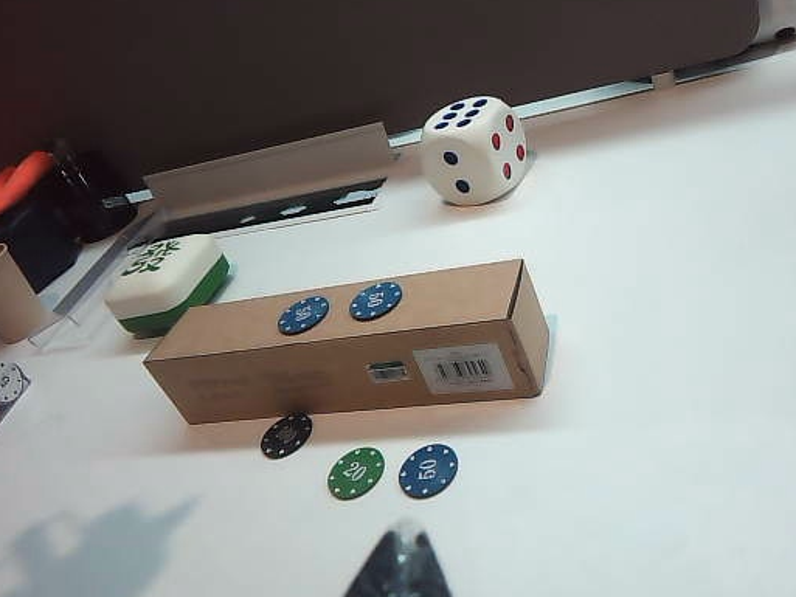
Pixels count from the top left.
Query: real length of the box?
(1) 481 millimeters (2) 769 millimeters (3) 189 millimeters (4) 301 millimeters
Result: 4
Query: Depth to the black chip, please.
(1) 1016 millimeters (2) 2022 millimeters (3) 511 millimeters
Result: 3
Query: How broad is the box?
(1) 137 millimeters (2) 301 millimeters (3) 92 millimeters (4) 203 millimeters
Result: 3
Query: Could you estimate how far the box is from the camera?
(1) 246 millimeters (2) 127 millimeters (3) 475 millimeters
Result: 3
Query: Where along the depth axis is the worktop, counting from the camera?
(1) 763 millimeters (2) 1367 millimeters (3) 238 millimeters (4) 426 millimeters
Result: 4
